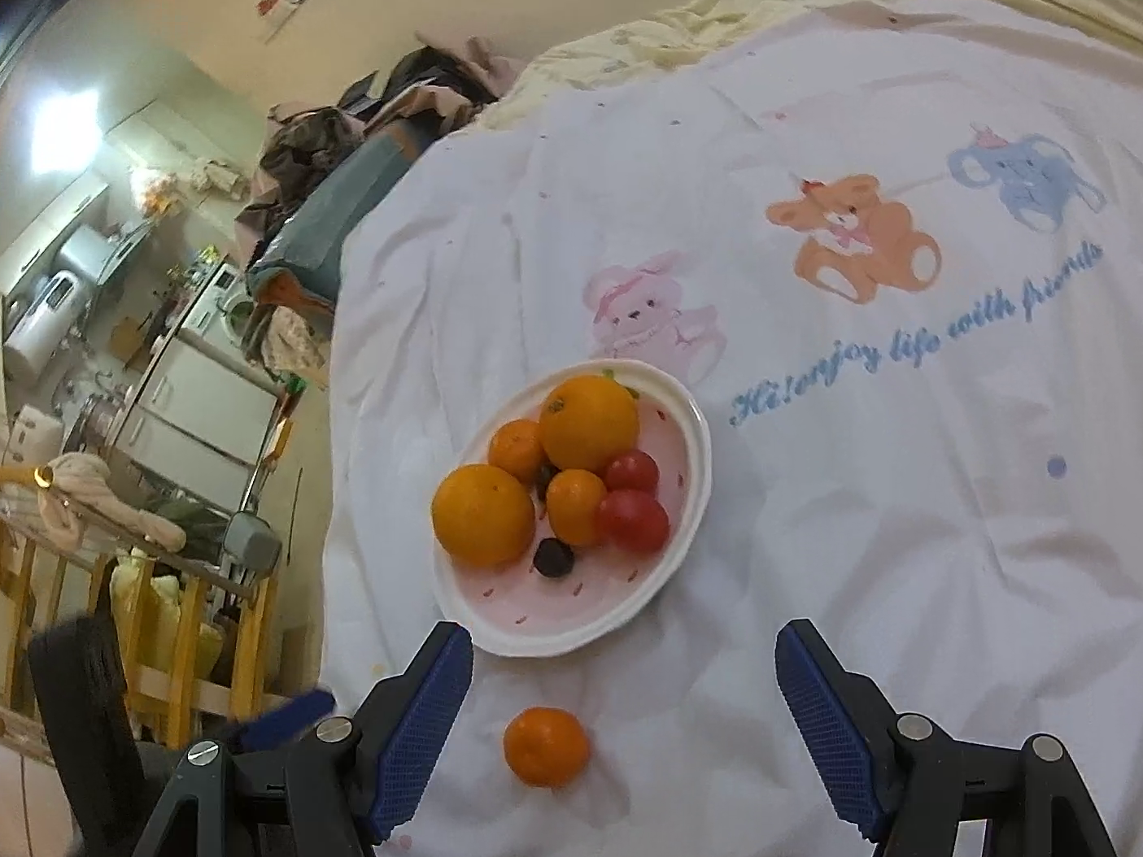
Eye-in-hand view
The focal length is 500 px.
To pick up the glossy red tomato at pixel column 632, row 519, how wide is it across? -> about 3.8 centimeters
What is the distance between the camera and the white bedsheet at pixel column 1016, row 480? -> about 18.1 centimeters
